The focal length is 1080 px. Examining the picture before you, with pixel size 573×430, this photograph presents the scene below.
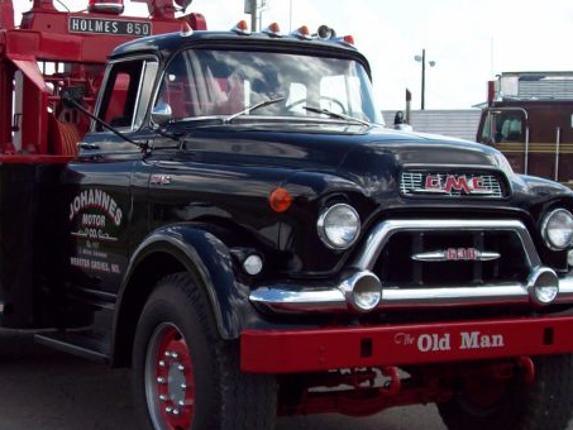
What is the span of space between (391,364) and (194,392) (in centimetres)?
97

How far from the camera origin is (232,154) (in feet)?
18.3

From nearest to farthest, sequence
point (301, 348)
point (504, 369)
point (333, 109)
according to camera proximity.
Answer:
point (301, 348)
point (504, 369)
point (333, 109)

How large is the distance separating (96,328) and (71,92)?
1.45m

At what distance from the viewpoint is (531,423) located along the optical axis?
5705 millimetres

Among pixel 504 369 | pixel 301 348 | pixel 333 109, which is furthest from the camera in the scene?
pixel 333 109

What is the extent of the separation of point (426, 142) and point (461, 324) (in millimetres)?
906

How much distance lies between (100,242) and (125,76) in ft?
3.53

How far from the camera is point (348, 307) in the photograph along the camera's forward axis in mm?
4757

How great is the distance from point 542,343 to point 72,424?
2982 millimetres

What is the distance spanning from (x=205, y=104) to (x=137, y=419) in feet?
6.14

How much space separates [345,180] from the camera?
4944 millimetres

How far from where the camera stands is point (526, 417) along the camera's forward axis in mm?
5715

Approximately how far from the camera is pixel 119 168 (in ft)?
20.8

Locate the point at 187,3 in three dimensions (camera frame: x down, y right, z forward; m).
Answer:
(-1.70, -0.79, 8.61)

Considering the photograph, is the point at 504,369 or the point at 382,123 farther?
the point at 382,123

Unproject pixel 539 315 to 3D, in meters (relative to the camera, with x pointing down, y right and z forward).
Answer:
(0.49, 1.24, 5.37)

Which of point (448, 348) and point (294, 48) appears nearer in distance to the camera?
point (448, 348)

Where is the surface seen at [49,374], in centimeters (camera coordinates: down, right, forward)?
(122, -181, 814)

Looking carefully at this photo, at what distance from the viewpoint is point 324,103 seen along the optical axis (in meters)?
6.62

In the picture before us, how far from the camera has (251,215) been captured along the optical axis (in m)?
5.15

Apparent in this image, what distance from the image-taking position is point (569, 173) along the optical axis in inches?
647
